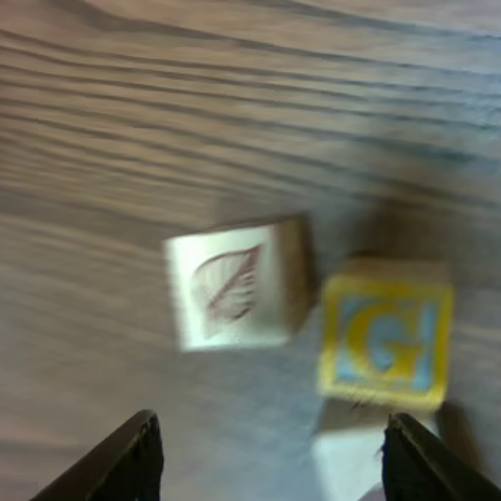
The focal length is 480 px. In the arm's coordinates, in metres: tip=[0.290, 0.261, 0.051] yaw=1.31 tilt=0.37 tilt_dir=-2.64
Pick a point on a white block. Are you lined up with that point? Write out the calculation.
White block: pixel (351, 432)
Going straight down, the gripper lands at: (318, 346)
Gap right in the picture ~ 0.014 m
Gap up in the picture ~ -0.012 m
Picture right, in the arm's axes = (cos(yaw), sin(yaw)) = (cos(1.31), sin(1.31)) = (0.258, 0.966)
Picture up, in the arm's axes = (-sin(yaw), cos(yaw)) = (-0.966, 0.258)
Move = gap right * picture right + gap up * picture up = 0.014 * (0.258, 0.966) + (-0.012) * (-0.966, 0.258) = (0.015, 0.010) m
Goal = tip + move = (0.290, 0.261) + (0.015, 0.010) = (0.305, 0.271) m
Length of the move = sqrt(0.015**2 + 0.010**2) = 0.018 m
Lined up (within 0.02 m)? 0.018 < 0.02, so yes
